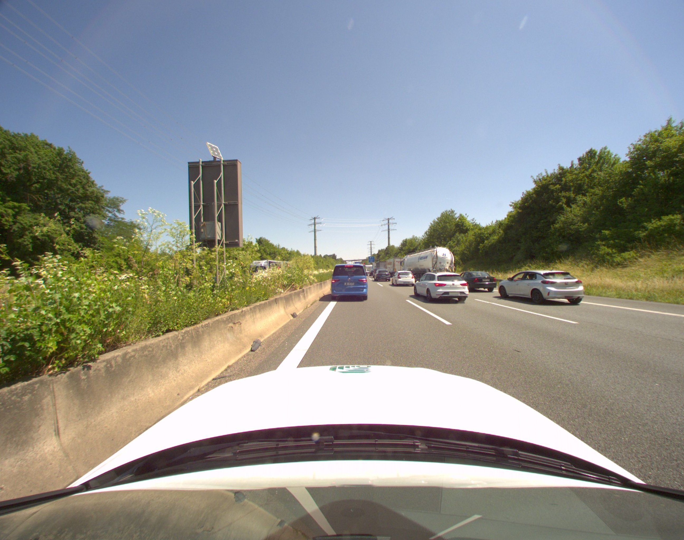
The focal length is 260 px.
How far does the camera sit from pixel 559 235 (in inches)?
1017

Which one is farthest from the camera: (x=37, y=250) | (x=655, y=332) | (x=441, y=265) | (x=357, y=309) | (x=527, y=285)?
(x=37, y=250)

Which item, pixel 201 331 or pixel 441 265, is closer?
pixel 201 331

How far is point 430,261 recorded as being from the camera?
83.0ft

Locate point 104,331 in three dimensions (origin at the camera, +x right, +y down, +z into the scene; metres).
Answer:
(-2.24, 0.58, 2.37)

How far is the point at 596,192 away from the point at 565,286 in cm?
2184

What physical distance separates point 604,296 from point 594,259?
35.5 feet

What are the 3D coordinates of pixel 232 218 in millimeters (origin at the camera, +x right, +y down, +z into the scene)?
(-2764, -1184, 6202)

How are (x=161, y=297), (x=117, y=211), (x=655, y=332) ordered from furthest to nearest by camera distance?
(x=117, y=211), (x=655, y=332), (x=161, y=297)

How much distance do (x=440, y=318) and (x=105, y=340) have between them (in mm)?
7700

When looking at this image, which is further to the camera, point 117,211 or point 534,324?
point 117,211

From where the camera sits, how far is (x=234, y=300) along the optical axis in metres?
4.97

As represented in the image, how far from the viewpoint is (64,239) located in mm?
2434

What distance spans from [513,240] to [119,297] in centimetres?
3841

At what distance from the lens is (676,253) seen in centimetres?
1570

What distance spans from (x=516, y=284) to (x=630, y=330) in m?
6.64

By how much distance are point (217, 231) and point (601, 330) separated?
9371mm

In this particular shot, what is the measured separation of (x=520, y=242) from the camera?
108 feet

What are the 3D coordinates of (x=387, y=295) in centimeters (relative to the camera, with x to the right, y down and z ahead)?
(246, 162, 1546)

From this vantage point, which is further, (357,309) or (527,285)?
(527,285)

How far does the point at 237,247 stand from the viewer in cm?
622

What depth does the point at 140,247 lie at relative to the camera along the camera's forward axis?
12.9 ft

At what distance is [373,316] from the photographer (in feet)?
27.9
